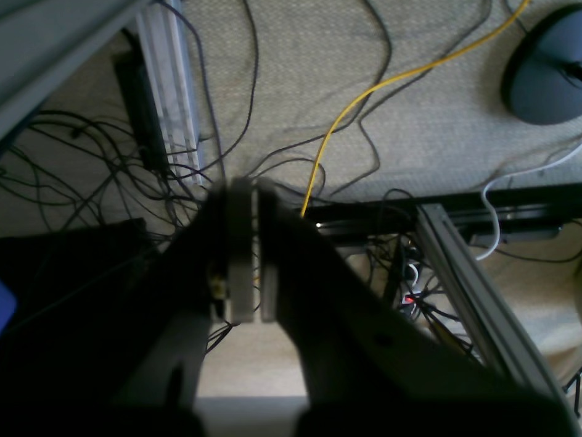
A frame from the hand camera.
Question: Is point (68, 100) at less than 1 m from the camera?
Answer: yes

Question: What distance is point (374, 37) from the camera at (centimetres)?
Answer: 58.4 cm

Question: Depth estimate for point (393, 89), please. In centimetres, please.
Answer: 64.3 cm

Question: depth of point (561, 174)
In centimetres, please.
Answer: 81.5 cm

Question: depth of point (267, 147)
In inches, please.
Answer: 27.2 in

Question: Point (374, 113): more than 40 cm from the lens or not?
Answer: yes

